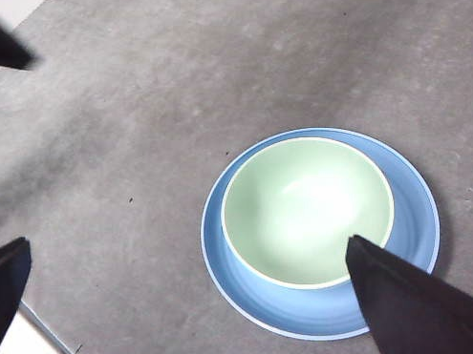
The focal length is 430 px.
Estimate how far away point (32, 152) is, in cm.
59.0
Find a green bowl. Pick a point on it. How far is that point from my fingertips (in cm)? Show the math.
Where the fingertips would meet: pixel (191, 249), depth ≈ 12.3 cm
Green bowl: pixel (307, 193), depth ≈ 41.8 cm
Forward = object depth - fingertip depth = 41.8 - 12.3 = 29.5 cm
Right of the fingertips ≈ 11.4 cm
Down from the fingertips ≈ 1.6 cm
Distance = √(forward² + right² + down²) = √(29.5² + 11.4² + 1.6²) = 31.7 cm
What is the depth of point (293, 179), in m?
0.426
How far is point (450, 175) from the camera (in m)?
0.386
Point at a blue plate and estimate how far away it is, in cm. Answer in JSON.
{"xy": [326, 314], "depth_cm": 34.8}
